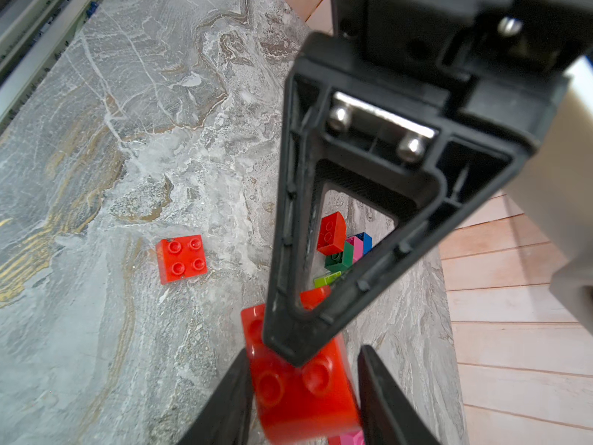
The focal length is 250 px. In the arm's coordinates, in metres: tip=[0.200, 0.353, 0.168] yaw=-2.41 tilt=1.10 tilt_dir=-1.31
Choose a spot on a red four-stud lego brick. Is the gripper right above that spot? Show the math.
Red four-stud lego brick: pixel (306, 406)
Going straight down, the gripper lands at: (310, 361)
Offset right in the picture ≈ -0.006 m
Offset up in the picture ≈ -0.013 m
Picture right, in the arm's axes = (cos(yaw), sin(yaw)) = (cos(-2.41), sin(-2.41)) = (-0.744, -0.668)
Picture up, in the arm's axes = (-sin(yaw), cos(yaw)) = (0.668, -0.744)
Move = offset right × picture right + offset up × picture up = -0.006 × (-0.744, -0.668) + (-0.013) × (0.668, -0.744) = (-0.004, 0.014) m
New position = tip + move = (0.200, 0.353) + (-0.004, 0.014) = (0.196, 0.367) m
Distance to move = √((-0.004)² + 0.014²) = 0.015 m
Lined up (within 0.02 m)? 0.015 < 0.02, so yes
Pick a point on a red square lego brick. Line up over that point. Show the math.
Red square lego brick: pixel (180, 252)
Going straight down, the gripper lands at: (310, 361)
Offset right in the picture ≈ -0.023 m
Offset up in the picture ≈ 0.067 m
Picture right, in the arm's axes = (cos(yaw), sin(yaw)) = (cos(-2.41), sin(-2.41)) = (-0.744, -0.668)
Picture up, in the arm's axes = (-sin(yaw), cos(yaw)) = (0.668, -0.744)
Move = offset right × picture right + offset up × picture up = -0.023 × (-0.744, -0.668) + 0.067 × (0.668, -0.744) = (0.062, -0.034) m
New position = tip + move = (0.200, 0.353) + (0.062, -0.034) = (0.262, 0.319) m
Distance to move = √(0.062² + (-0.034)²) = 0.071 m
Lined up before the move (within 0.02 m)? 0.071 ≥ 0.02, so no
